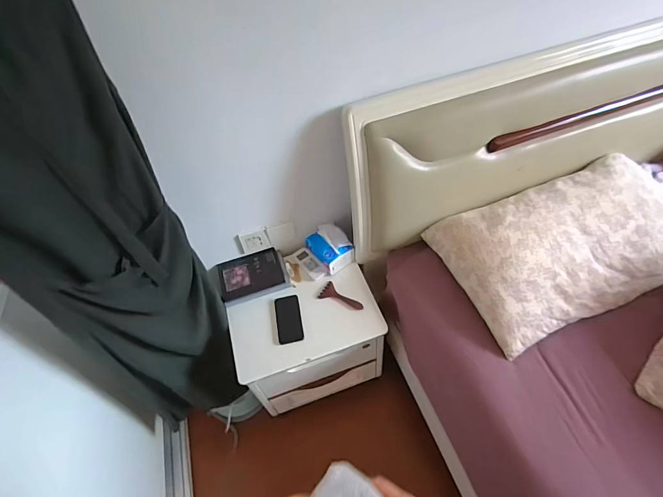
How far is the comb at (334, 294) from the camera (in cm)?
112.6
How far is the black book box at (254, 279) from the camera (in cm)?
118.5
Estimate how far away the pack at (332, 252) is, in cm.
117.7
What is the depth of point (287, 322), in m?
1.101
